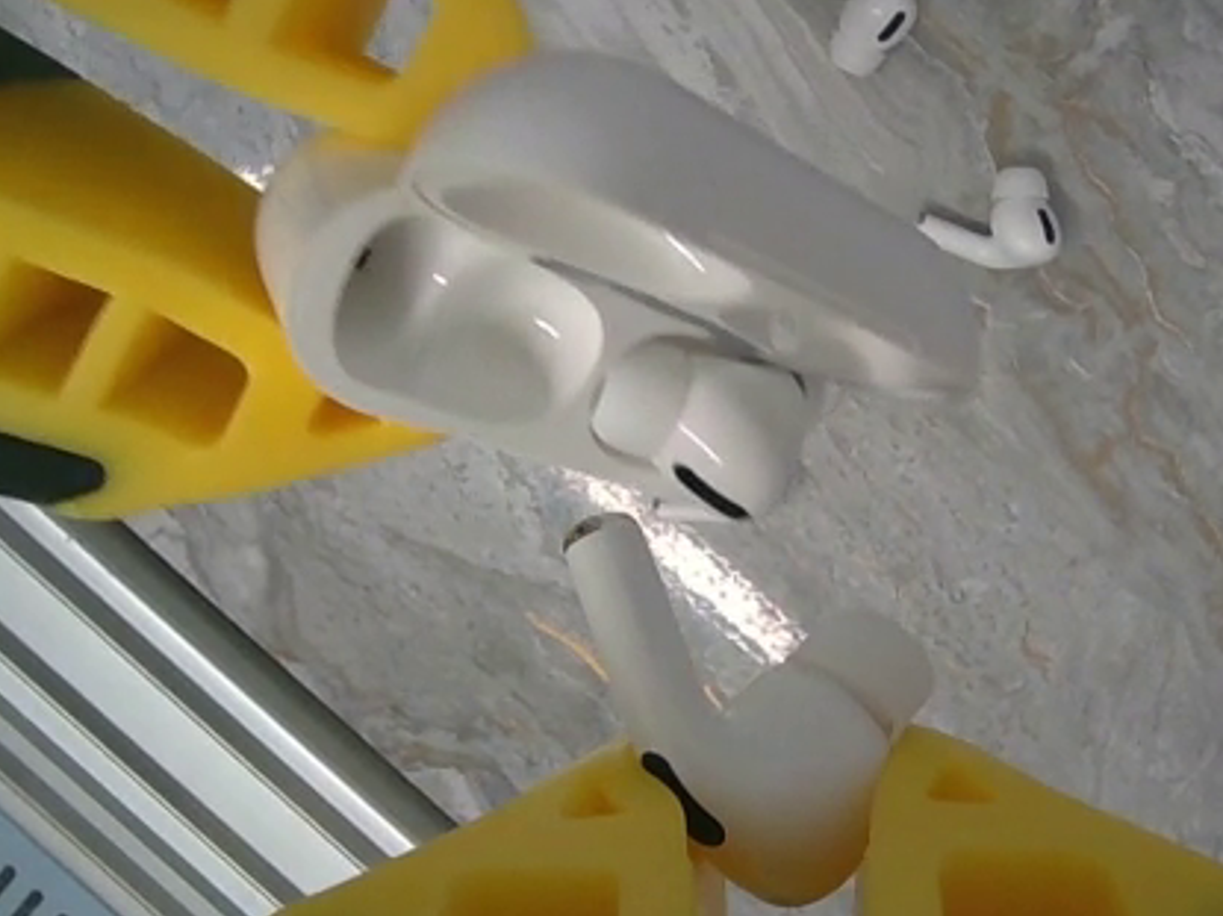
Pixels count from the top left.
(1) How wide does the white stemmed earbud at (720,422) measure? Use millimetres.
Solution: 14 millimetres
(2) longest dimension the white stemmed earbud at (720,422)
Use millimetres.
Solution: 21 millimetres
(3) Give me the range from the camera to the white stemmed earbud at (720,422). Use millimetres.
Solution: 111 millimetres
